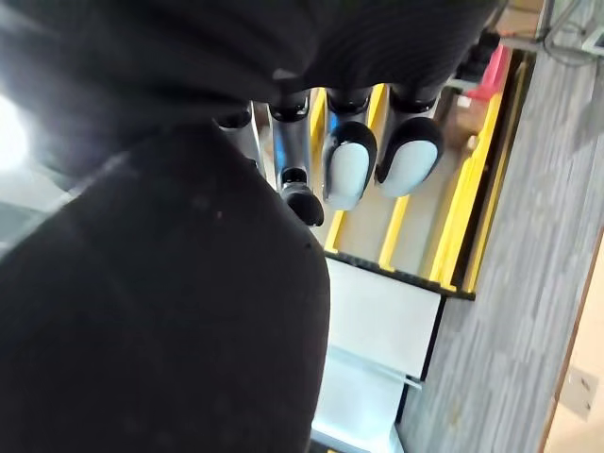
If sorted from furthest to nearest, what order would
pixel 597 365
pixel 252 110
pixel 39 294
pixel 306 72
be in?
pixel 597 365 → pixel 252 110 → pixel 306 72 → pixel 39 294

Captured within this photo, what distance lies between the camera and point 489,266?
165.0cm

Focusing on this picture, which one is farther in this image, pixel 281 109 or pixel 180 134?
pixel 281 109

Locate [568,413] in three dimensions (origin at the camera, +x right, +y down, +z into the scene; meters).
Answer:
(0.266, 0.173, 0.270)

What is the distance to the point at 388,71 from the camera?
2.70 inches

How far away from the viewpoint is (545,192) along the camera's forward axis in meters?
1.32

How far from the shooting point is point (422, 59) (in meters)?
0.07

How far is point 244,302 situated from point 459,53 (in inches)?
3.06

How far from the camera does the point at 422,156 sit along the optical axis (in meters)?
0.11

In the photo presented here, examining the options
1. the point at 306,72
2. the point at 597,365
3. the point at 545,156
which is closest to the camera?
the point at 306,72

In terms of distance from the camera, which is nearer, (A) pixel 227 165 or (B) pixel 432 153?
(A) pixel 227 165

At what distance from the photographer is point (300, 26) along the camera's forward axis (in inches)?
1.87

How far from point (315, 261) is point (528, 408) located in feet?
4.80

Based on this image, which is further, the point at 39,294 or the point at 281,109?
the point at 281,109

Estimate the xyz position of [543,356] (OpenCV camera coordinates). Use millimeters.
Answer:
(927, 452, 1061)

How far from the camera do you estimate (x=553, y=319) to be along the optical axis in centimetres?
106.1

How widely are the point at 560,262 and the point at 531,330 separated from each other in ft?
0.97

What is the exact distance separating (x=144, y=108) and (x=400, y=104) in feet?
0.27

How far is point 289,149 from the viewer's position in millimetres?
110

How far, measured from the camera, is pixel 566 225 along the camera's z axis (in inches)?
44.12

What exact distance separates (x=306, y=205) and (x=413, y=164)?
4.4 centimetres

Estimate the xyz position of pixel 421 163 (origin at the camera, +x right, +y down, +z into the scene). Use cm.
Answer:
(4.8, -2.8, 11.0)

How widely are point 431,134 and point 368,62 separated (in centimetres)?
5.0
